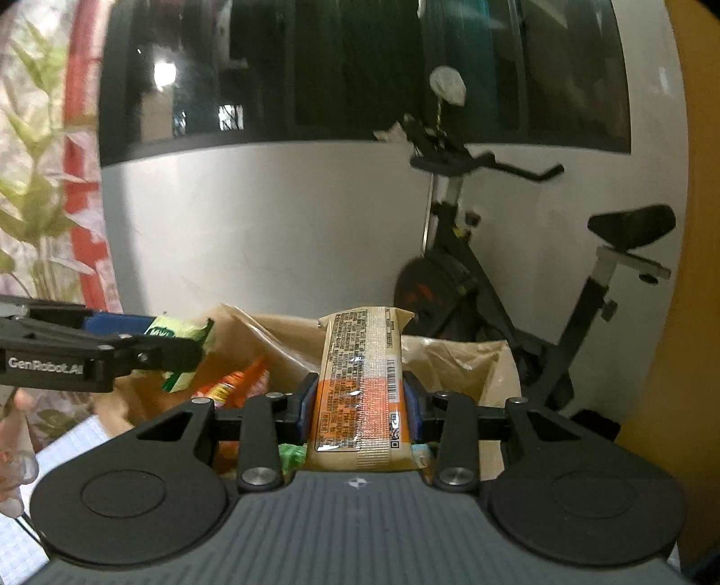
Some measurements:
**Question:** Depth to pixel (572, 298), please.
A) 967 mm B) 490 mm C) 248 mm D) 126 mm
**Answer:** A) 967 mm

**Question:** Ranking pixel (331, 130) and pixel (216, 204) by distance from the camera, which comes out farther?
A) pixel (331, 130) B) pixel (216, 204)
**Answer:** A) pixel (331, 130)

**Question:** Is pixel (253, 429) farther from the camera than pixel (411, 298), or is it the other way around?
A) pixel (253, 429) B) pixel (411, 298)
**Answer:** B) pixel (411, 298)

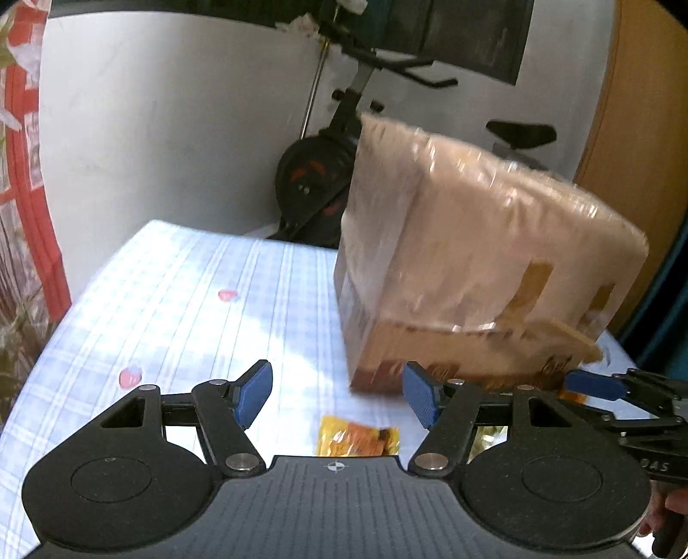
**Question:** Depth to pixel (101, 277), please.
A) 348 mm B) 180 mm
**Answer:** A) 348 mm

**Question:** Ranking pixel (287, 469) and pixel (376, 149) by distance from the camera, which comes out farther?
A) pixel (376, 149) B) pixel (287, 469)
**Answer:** A) pixel (376, 149)

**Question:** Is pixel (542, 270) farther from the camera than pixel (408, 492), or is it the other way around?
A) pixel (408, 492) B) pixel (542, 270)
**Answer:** B) pixel (542, 270)

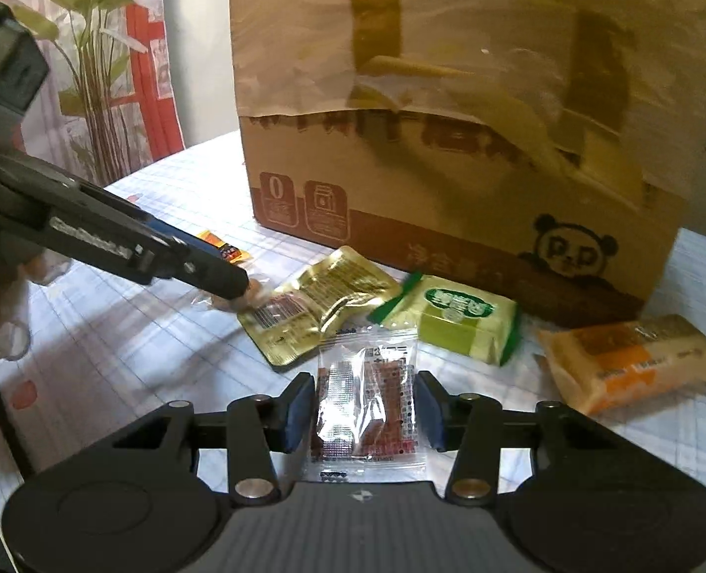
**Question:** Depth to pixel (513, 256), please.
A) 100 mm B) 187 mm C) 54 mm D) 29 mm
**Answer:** B) 187 mm

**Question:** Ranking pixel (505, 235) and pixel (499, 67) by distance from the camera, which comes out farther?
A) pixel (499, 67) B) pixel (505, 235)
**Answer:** B) pixel (505, 235)

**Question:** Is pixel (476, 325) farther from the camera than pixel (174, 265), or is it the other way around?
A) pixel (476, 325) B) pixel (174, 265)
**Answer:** A) pixel (476, 325)

